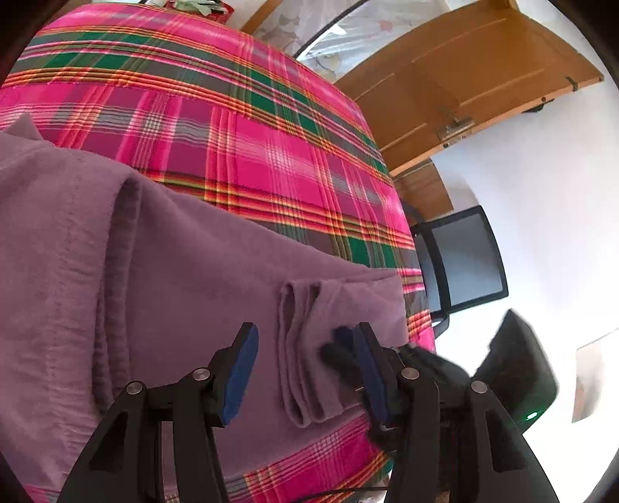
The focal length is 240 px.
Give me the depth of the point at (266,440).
About 12.4 centimetres.

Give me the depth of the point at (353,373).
About 13.2 centimetres.

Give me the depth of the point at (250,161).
About 20.6 centimetres.

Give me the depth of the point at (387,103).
About 99.6 centimetres.

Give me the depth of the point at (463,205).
About 93.6 centimetres.

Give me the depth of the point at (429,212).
About 104.4 centimetres.

